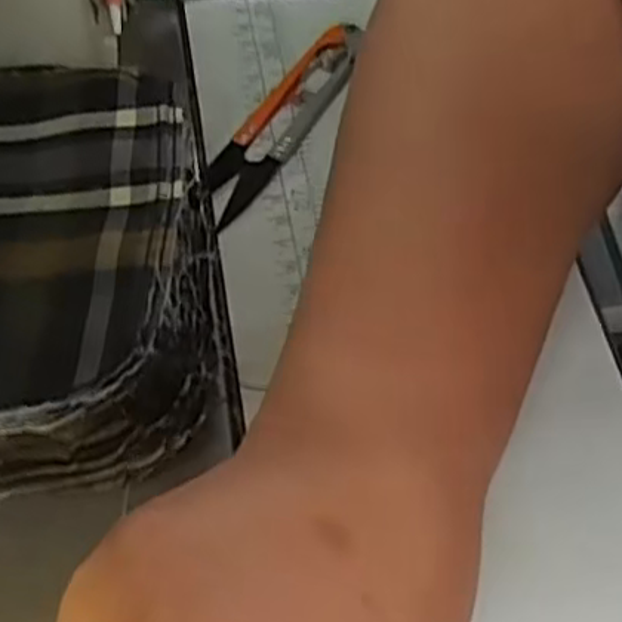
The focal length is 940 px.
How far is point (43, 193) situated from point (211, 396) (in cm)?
7.8

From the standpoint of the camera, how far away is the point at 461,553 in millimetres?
219

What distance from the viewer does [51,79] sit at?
292mm

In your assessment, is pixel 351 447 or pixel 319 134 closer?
pixel 351 447

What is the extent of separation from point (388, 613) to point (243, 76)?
0.723 feet

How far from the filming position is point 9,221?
0.273 metres

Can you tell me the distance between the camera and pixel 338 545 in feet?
0.667

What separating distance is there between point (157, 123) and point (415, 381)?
0.114 metres

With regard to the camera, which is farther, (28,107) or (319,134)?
(319,134)

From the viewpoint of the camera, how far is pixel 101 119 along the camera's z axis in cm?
28.1

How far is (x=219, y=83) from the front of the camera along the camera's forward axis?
0.351 meters

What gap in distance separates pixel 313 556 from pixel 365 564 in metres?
0.011

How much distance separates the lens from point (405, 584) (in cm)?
20.4

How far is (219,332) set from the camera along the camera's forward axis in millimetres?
293

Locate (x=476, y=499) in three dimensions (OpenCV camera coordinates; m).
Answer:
(0.040, 0.046, 0.228)

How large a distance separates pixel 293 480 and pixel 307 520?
0.037 ft

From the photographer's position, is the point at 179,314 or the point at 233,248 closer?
the point at 179,314

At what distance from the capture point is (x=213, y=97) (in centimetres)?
34.7

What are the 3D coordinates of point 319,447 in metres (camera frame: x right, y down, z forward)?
(0.002, 0.032, 0.218)

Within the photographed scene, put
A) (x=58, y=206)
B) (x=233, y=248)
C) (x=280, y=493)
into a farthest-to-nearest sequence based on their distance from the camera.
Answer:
1. (x=233, y=248)
2. (x=58, y=206)
3. (x=280, y=493)

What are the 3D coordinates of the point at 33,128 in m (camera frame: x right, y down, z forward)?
(-0.085, -0.056, 0.285)

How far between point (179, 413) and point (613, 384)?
130 millimetres

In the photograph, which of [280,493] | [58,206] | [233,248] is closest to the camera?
[280,493]
